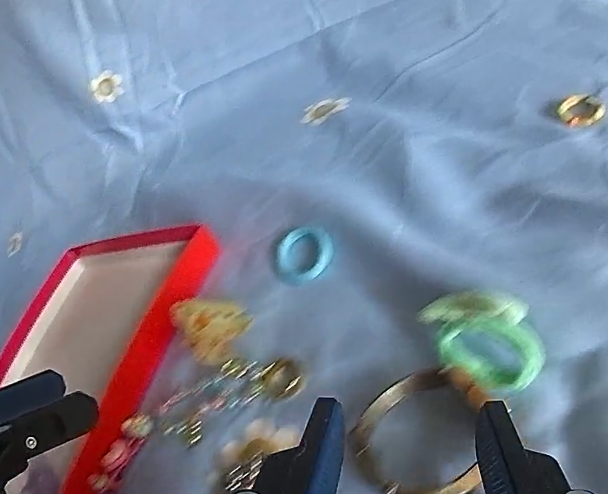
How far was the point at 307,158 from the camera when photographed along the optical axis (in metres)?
0.373

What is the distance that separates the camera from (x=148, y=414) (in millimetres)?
274

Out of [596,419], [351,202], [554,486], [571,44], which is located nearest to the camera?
[554,486]

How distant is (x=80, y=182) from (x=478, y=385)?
24.10 inches

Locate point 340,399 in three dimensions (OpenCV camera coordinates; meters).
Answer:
(0.016, 0.069, 0.212)

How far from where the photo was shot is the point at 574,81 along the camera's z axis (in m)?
0.289

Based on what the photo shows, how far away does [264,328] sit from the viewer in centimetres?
27.2

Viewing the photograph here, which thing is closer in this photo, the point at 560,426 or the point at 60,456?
the point at 560,426

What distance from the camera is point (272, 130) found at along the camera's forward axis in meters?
0.444

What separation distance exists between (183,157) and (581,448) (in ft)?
1.569

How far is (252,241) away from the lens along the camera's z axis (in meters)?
0.339

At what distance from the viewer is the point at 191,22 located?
530 millimetres

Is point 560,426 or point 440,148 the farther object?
point 440,148

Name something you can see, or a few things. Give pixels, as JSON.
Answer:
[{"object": "bangle", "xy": [393, 456]}]

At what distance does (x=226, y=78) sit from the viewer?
52.6cm

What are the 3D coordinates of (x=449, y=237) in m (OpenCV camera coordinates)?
(0.074, -0.005, 0.237)

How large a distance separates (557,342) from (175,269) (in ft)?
0.821

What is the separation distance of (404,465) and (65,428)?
0.482ft
